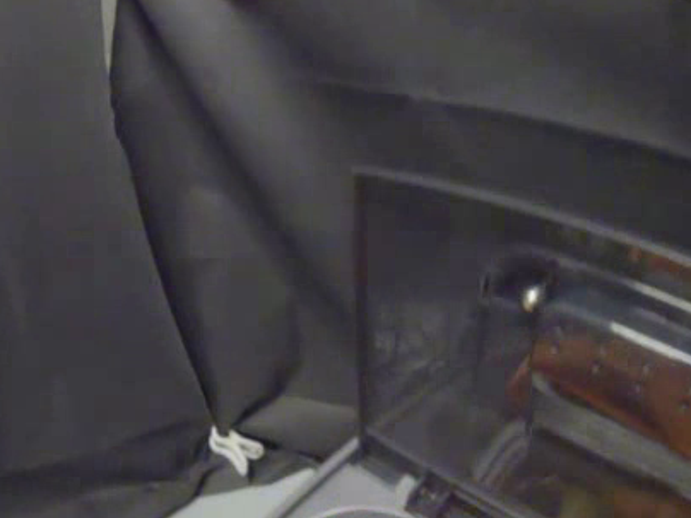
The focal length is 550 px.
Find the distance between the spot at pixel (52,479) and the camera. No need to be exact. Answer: approximately 1.10 m
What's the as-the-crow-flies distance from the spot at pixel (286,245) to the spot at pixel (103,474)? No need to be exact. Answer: approximately 0.85 m
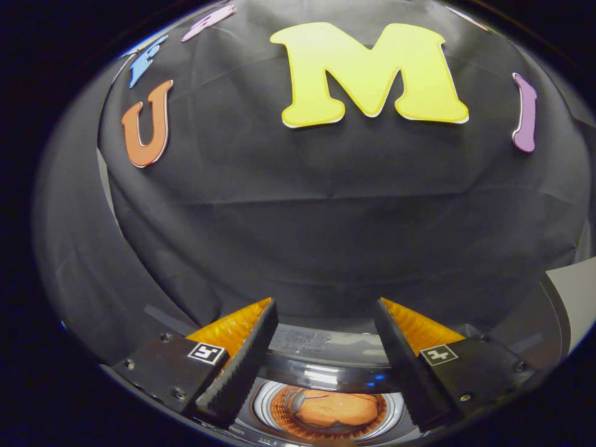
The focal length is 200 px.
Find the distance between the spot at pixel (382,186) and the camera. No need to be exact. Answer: approximately 0.32 m
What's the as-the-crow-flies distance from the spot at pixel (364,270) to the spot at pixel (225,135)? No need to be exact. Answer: approximately 0.44 m
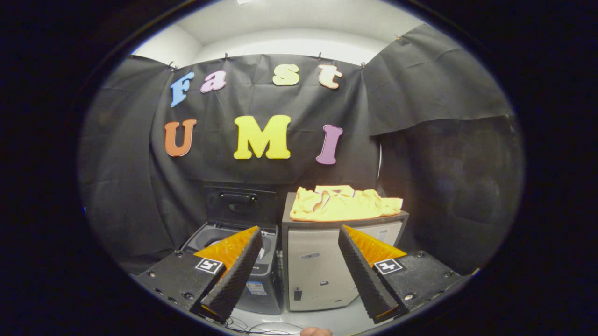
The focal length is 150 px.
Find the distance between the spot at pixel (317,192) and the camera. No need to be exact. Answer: approximately 0.60 m
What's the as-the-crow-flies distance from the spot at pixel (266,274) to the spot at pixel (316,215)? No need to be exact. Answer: approximately 0.30 m
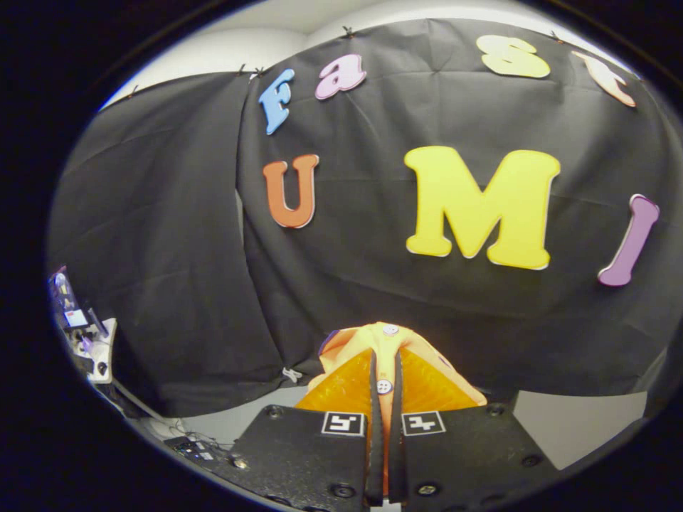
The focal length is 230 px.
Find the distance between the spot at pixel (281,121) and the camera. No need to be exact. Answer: approximately 0.65 m
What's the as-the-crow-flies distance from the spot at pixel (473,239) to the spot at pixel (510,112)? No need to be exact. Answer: approximately 0.38 m
